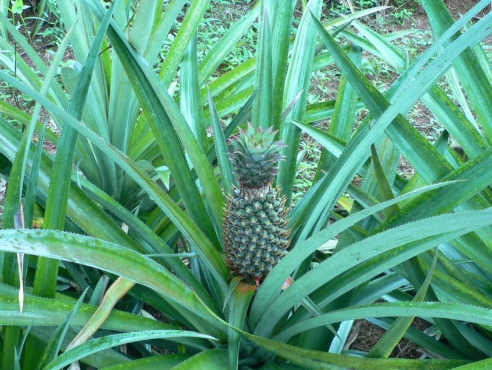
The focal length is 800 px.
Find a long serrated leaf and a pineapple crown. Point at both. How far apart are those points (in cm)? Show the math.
Long serrated leaf: pixel (356, 365), depth ≈ 121.2 cm
Pineapple crown: pixel (255, 156), depth ≈ 125.9 cm
Difference in the image plane ≈ 35.2 cm
Depth difference = 125.9 - 121.2 = 4.7 cm
Straight-line distance = √(difference in the image plane² + depth difference²) = √(35.2² + 4.7²) = 35.5 cm
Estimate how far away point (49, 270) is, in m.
1.286
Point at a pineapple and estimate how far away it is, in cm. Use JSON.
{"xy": [256, 206], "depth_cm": 129.9}
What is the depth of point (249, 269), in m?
1.329
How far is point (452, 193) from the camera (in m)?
1.272
